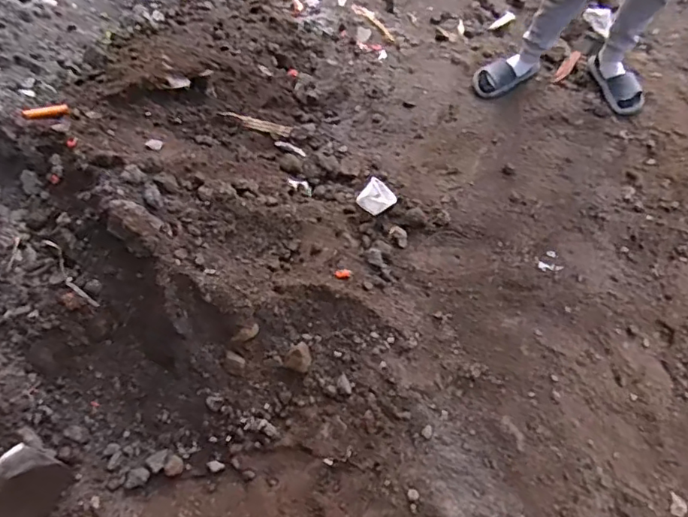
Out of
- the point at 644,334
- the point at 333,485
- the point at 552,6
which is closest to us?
the point at 333,485

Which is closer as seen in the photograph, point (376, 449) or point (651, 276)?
point (376, 449)

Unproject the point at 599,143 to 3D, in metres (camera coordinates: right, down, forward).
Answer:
(0.840, -0.379, 1.814)

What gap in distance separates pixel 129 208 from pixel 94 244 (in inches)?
5.31

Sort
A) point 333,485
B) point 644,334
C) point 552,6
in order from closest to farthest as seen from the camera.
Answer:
1. point 333,485
2. point 644,334
3. point 552,6

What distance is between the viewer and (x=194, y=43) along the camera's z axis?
173.3 centimetres

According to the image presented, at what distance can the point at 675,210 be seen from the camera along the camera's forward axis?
169.1 cm

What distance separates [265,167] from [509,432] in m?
0.980

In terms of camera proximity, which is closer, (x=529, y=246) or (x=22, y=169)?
(x=22, y=169)

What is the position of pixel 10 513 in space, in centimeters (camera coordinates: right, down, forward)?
(-70.4, 53.9, 116.7)

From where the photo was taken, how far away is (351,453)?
1.333 metres

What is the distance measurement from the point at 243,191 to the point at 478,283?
2.300 feet

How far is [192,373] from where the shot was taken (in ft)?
4.356

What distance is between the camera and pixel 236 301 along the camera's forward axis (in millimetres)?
1311

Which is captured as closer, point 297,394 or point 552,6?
point 297,394

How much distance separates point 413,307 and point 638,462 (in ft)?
2.189

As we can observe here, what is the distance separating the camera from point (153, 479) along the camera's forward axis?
1305mm

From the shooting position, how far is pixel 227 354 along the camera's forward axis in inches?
52.65

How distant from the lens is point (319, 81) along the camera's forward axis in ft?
6.280

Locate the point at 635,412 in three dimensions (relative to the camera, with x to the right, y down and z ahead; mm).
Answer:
(743, 394, 1411)

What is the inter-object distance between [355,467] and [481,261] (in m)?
0.673

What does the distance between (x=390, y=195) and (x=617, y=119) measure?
870mm

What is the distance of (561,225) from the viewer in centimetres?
165.6
